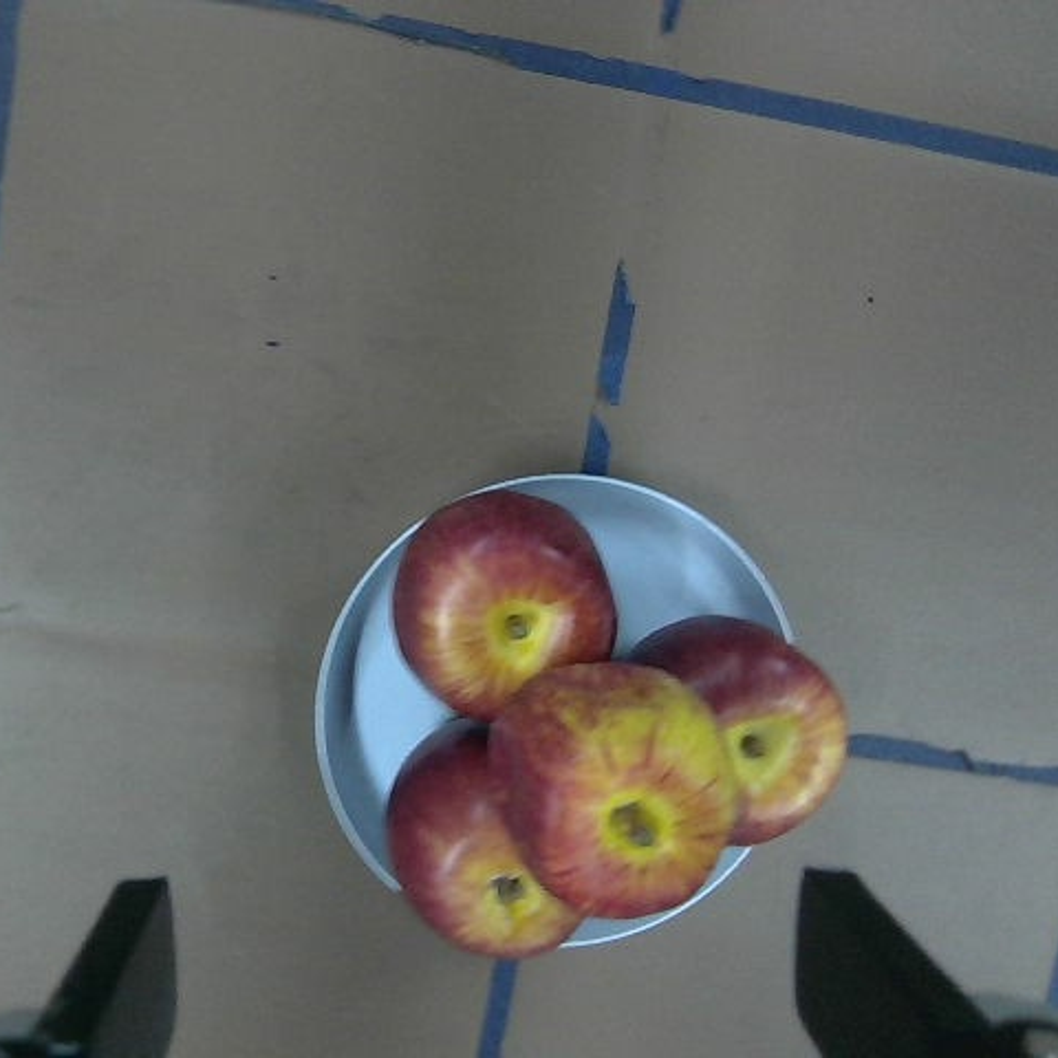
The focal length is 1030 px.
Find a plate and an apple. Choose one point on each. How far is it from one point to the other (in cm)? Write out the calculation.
Plate: at (675, 567), depth ≈ 39.2 cm
Apple: at (779, 706), depth ≈ 33.4 cm
Difference across the image ≈ 4.7 cm
Depth difference = 39.2 - 33.4 = 5.8 cm
Straight-line distance = sqrt(difference across the image^2 + depth difference^2) = sqrt(4.7^2 + 5.8^2) = 7.5 cm
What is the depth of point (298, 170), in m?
0.372
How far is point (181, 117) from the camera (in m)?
0.367
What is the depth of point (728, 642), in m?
0.344
